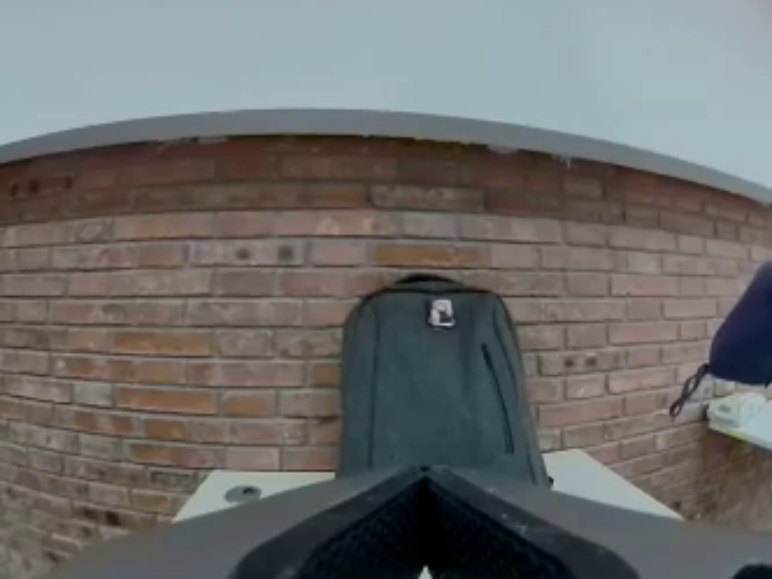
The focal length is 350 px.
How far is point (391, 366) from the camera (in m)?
0.487
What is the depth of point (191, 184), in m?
0.616
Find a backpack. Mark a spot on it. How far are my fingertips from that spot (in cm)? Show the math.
Where the fingertips would meet: pixel (436, 461), depth ≈ 11.0 cm
Backpack: pixel (433, 361), depth ≈ 49.5 cm
Forward = object depth - fingertip depth = 49.5 - 11.0 = 38.5 cm
Right of the fingertips ≈ 2.3 cm
Down from the fingertips ≈ 3.4 cm
Distance = √(forward² + right² + down²) = √(38.5² + 2.3² + 3.4²) = 38.7 cm
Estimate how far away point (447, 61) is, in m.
0.537
